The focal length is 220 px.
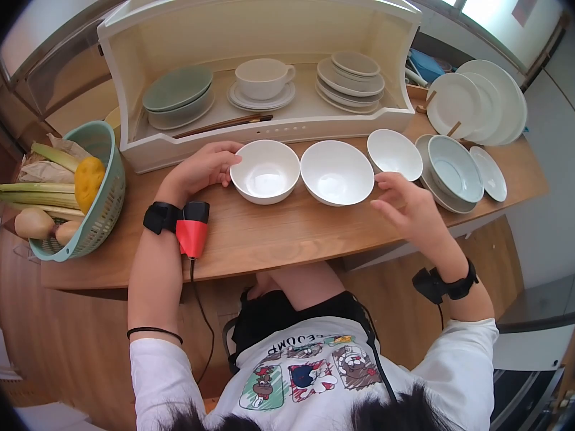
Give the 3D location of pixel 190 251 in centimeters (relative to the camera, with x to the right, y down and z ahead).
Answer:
(-12.9, 4.8, 27.3)

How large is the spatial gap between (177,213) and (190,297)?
96.3cm

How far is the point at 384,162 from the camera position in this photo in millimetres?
378

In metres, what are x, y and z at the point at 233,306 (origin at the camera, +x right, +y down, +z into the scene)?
(-0.277, 0.456, 1.029)

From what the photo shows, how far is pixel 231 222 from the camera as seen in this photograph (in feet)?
1.101

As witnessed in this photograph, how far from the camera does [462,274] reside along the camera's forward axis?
0.712 ft

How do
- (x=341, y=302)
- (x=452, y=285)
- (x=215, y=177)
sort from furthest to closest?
1. (x=341, y=302)
2. (x=215, y=177)
3. (x=452, y=285)

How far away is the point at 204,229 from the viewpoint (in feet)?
0.973

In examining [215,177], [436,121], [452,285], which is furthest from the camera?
[436,121]

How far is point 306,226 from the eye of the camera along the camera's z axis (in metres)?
0.341

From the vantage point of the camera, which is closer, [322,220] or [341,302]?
[322,220]

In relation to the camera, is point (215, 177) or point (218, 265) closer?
point (218, 265)

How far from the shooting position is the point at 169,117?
392 millimetres

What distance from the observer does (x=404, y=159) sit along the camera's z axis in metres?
0.360

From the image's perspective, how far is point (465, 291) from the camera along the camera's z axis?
0.724 feet

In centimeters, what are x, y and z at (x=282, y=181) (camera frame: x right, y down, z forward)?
(-0.8, -5.4, 35.2)

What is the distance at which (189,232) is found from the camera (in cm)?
27.9

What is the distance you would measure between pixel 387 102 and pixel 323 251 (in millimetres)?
384

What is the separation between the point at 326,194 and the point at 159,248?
26.1 centimetres

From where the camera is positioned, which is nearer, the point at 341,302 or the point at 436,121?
the point at 436,121

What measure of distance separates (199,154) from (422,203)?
30.3cm

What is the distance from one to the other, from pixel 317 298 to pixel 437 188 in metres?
0.369

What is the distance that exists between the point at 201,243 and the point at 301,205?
0.532 ft
